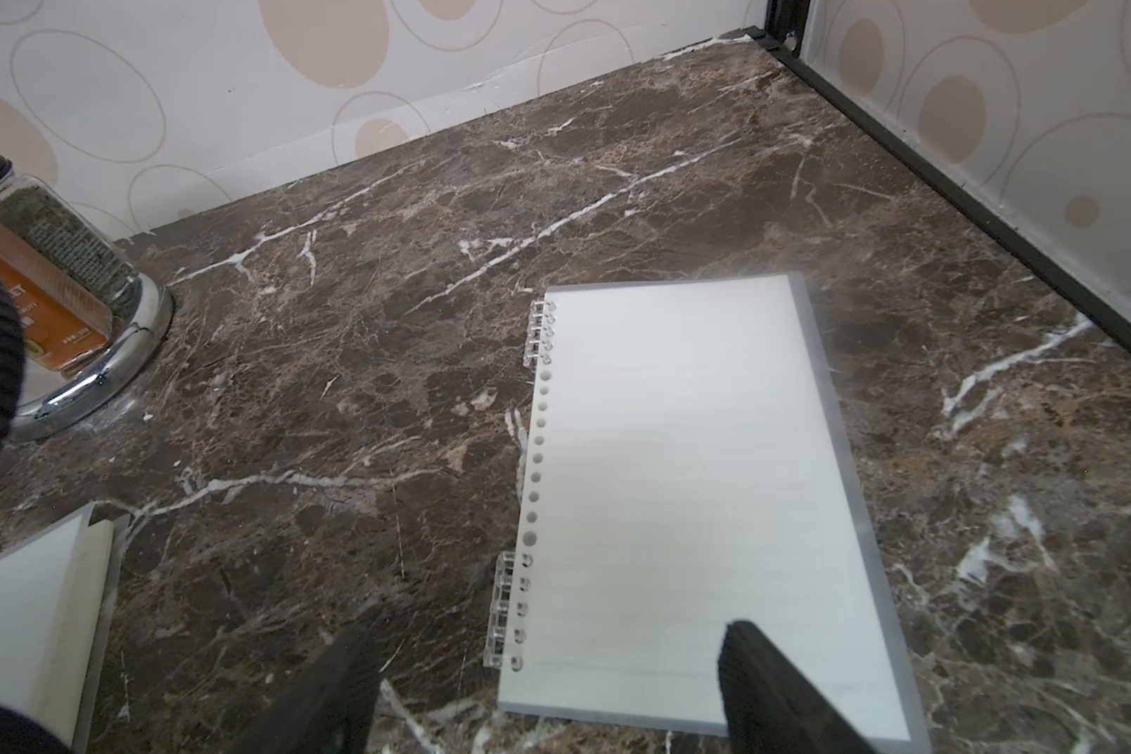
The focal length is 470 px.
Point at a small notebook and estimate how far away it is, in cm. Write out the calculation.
Pixel: (694, 520)
Opposite edges: (704, 732), (754, 278)
Size in pixels = sqrt((754 - 704)^2 + (732 - 278)^2) = 457 px
True size ≈ 21.1 cm
Depth = focal length * true size / size in pixels = 470 * 21.1 / 457 = 21.7 cm
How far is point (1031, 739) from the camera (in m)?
0.157
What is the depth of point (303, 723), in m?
0.069
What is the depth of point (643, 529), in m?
0.215
